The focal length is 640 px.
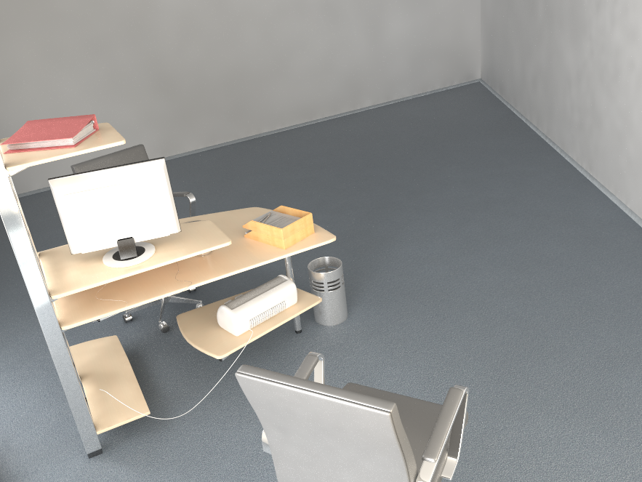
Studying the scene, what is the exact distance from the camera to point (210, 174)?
22.3 ft

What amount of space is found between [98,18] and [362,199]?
3417 millimetres

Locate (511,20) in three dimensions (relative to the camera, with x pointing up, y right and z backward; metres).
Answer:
(2.50, 2.16, -7.40)

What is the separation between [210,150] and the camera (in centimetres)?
758

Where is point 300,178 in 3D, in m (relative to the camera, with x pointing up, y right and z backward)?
(0.62, -0.20, -6.37)

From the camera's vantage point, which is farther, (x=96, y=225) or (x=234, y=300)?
(x=234, y=300)

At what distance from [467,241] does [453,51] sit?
191 inches

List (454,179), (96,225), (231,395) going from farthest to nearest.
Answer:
(454,179) > (231,395) > (96,225)

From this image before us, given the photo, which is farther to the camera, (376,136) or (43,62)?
(376,136)

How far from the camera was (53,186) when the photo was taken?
2845 mm

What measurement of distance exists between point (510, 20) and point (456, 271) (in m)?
4.29

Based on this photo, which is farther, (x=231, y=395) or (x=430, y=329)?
(x=430, y=329)

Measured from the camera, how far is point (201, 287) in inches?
179

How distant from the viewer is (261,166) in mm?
6832

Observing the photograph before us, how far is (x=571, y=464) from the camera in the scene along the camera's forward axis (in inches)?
108

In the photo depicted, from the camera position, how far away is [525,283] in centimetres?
412

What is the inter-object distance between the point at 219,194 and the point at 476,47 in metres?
4.71

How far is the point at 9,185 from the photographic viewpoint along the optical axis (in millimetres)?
2519

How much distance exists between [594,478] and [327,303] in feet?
5.65

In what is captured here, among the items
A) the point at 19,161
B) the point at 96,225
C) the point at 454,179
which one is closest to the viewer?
the point at 19,161

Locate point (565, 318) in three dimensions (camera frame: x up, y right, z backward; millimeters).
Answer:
(-447, 1401, -3718)

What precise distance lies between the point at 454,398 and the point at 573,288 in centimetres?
226

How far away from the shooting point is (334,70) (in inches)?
318
